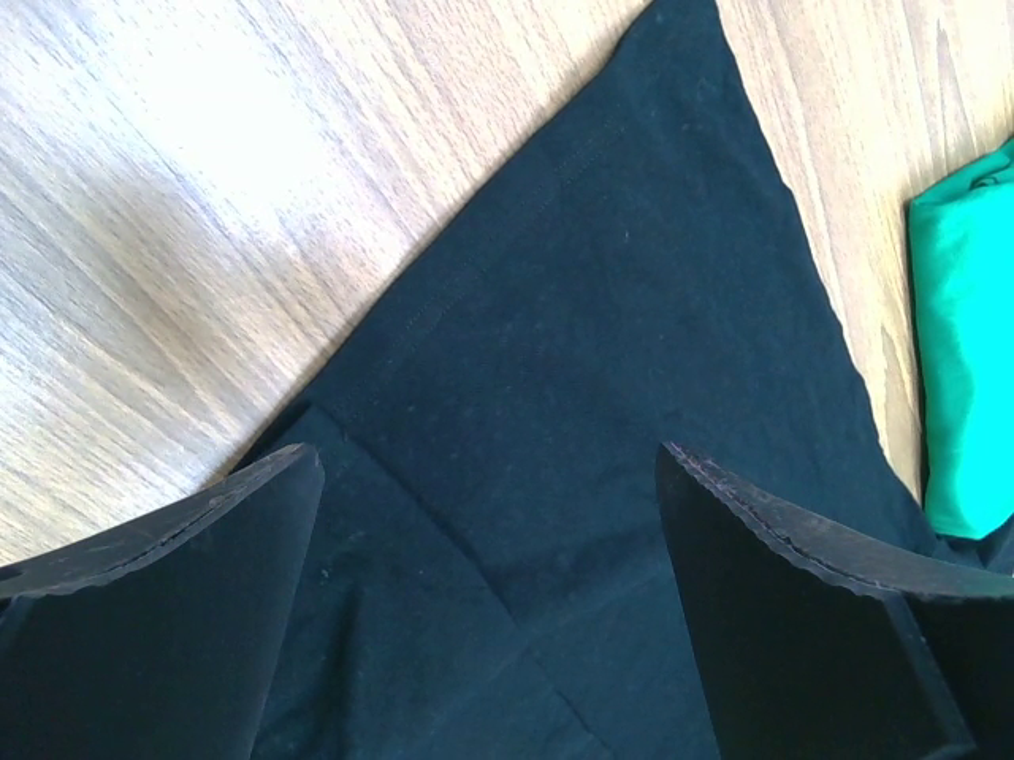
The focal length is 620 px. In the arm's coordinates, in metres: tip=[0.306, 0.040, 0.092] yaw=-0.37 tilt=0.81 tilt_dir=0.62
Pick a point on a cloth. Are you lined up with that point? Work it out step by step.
Cloth: at (962, 217)
Going straight down, the gripper lands at: (382, 389)
Error right in the image ≈ 0.309 m
Error up in the image ≈ 0.060 m
Image right, in the arm's axes = (cos(yaw), sin(yaw)) = (cos(-0.37), sin(-0.37)) = (0.932, -0.362)
Image up, in the arm's axes = (-sin(yaw), cos(yaw)) = (0.362, 0.932)
Move = error right × image right + error up × image up = 0.309 × (0.932, -0.362) + 0.060 × (0.362, 0.932) = (0.310, -0.056) m
Target = tip + move = (0.306, 0.040) + (0.310, -0.056) = (0.616, -0.016) m
Length of the move = √(0.310² + (-0.056)²) = 0.315 m
Lined up (within 0.02 m)? 0.315 ≥ 0.02, so no
